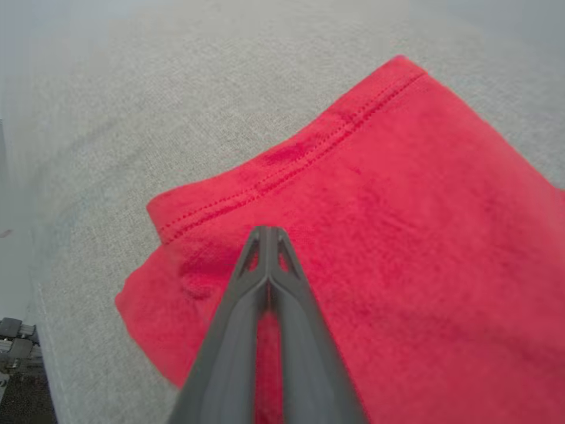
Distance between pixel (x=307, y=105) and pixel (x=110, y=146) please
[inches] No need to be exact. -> 6
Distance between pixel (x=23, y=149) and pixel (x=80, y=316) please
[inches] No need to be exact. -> 6
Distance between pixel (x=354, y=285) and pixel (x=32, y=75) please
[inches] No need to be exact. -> 15
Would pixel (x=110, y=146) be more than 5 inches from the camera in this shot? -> yes
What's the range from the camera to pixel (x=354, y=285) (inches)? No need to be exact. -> 4
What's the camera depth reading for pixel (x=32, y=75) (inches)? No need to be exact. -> 11
